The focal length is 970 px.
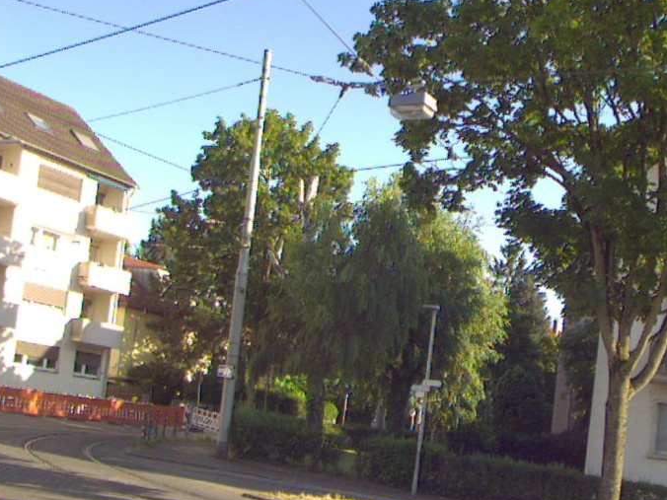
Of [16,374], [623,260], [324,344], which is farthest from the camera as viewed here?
[16,374]

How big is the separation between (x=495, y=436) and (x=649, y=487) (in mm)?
20341

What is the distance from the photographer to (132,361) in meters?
64.5

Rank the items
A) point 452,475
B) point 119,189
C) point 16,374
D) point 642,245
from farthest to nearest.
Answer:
point 119,189
point 16,374
point 452,475
point 642,245

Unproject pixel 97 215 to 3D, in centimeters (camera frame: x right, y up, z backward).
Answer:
(-1174, 153, -5036)

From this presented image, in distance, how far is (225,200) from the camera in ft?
140

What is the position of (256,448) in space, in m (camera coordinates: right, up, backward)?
(-2.13, -5.31, -26.80)

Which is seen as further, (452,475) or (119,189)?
(119,189)

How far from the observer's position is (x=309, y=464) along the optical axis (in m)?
27.2

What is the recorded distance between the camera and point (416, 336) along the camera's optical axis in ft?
114

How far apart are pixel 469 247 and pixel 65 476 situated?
21171 mm

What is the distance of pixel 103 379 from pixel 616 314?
40310mm

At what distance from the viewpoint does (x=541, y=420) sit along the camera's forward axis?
152 feet

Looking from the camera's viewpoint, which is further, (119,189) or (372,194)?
(119,189)

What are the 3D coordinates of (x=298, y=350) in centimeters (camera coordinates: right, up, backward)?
(-100, -287, -2873)

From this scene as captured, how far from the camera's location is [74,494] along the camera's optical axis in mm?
14829

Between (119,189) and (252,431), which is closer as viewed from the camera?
(252,431)

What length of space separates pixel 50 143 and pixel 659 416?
34949 millimetres

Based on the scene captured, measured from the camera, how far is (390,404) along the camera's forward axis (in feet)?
114

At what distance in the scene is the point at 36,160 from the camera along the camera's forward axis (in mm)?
48456

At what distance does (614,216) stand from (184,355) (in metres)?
47.9

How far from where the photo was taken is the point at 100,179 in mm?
51866

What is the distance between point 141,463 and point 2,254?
24.1m
